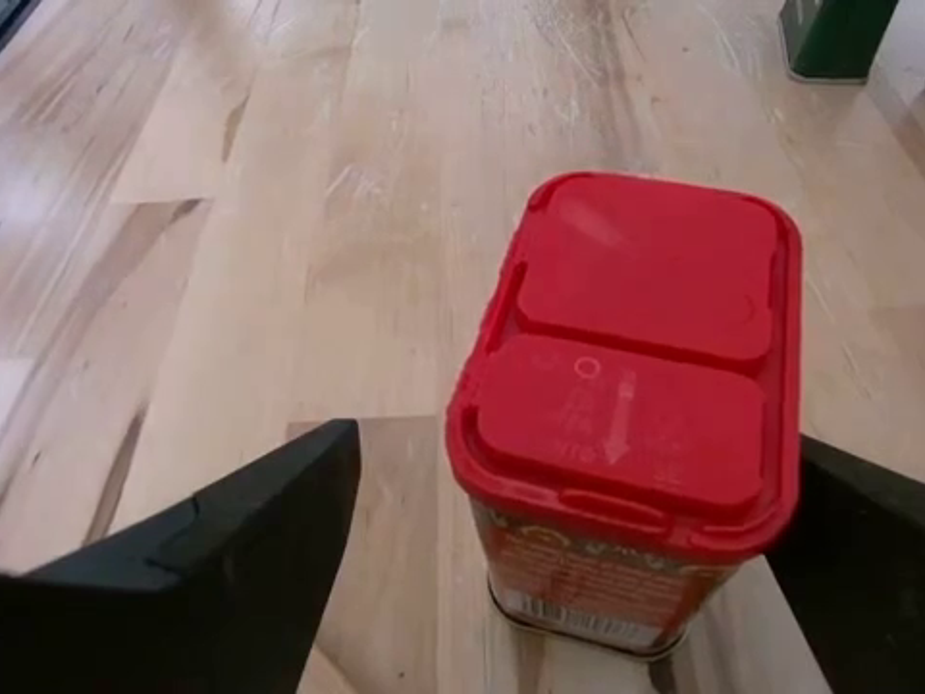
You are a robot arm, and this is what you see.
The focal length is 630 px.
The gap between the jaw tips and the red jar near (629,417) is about 0.030 m.
